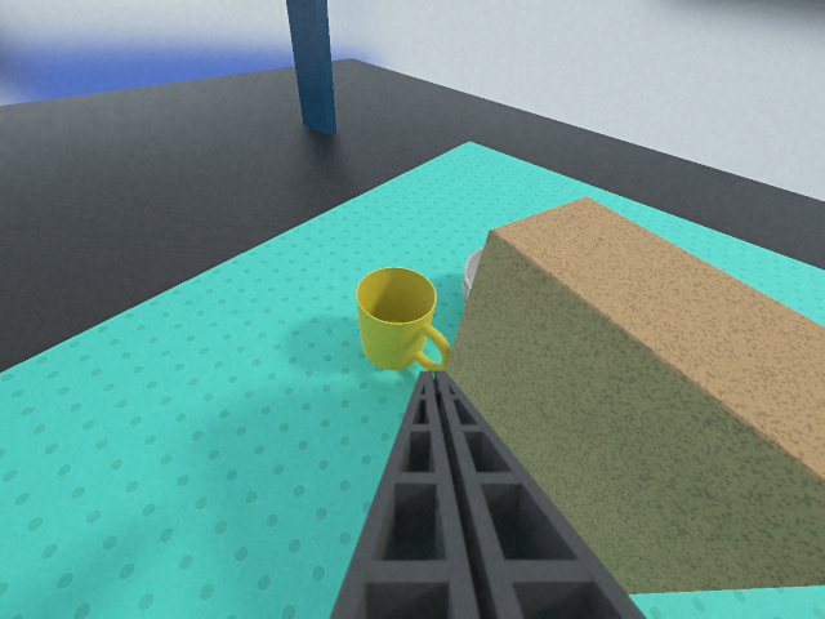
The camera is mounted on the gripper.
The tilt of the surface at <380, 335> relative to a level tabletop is 88 deg.
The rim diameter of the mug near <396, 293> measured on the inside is 68 mm.
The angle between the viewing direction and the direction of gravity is 43 deg.
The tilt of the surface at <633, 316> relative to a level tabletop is 0 deg.
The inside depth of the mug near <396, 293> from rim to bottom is 72 mm.
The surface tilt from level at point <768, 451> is 89 deg.
